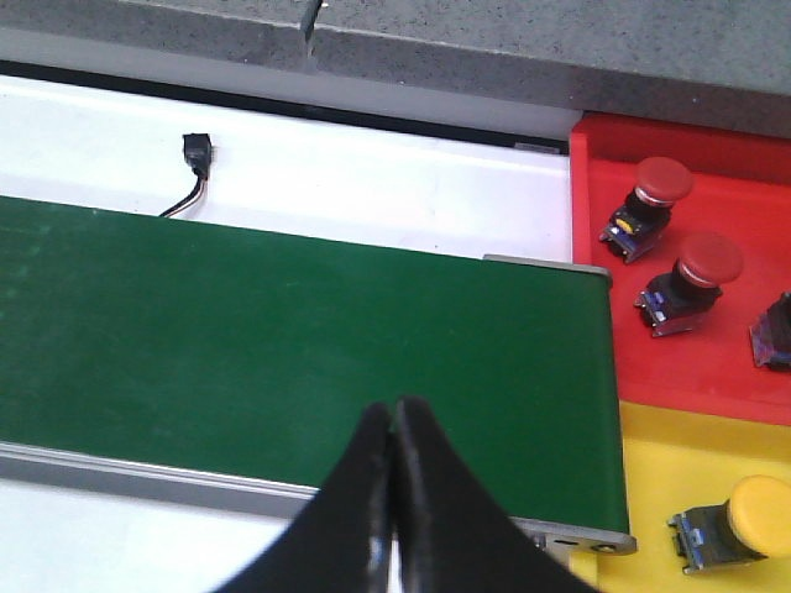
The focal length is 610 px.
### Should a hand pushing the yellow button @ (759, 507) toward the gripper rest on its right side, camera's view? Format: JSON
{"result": "yes"}

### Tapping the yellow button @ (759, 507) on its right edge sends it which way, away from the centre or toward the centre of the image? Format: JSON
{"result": "toward the centre"}

